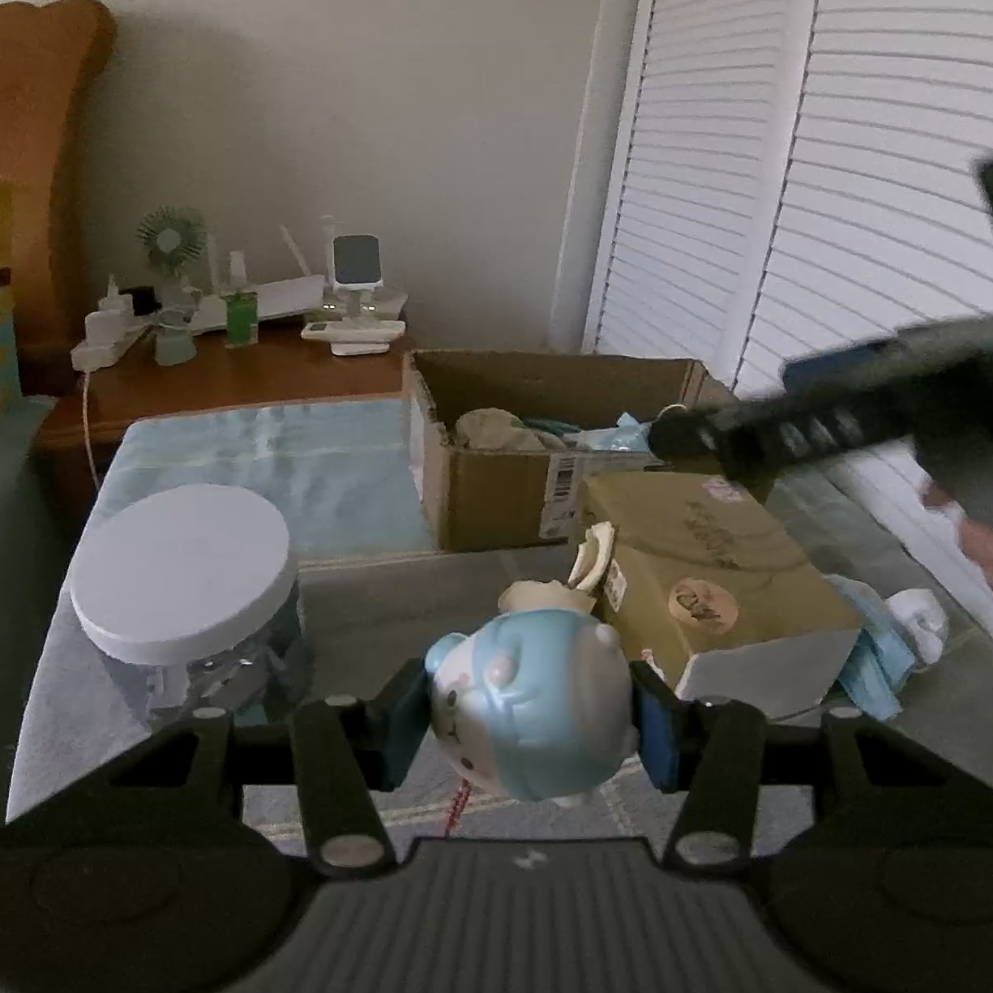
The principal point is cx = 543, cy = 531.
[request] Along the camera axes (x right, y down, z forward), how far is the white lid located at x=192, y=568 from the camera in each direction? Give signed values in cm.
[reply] (-12.9, 1.5, 20.6)
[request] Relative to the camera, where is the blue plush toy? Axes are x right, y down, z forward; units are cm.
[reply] (0.1, 3.2, 11.7)
